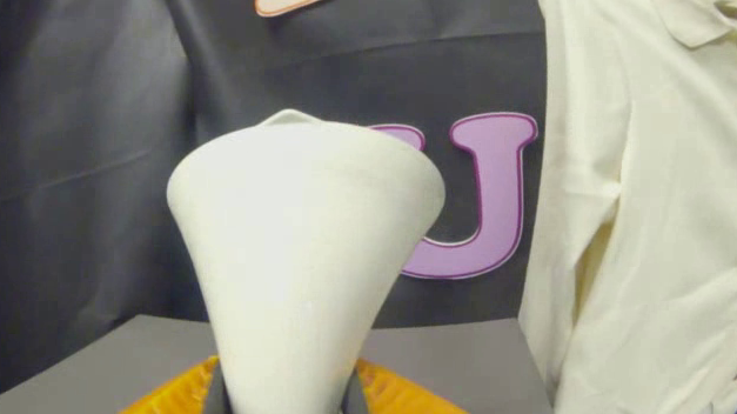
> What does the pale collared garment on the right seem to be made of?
It seems to be made of fabric.
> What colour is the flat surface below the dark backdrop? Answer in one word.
Grey
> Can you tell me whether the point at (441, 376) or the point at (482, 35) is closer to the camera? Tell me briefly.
The point at (441, 376) is closest.
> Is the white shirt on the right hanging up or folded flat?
The white shirt is hanging up.
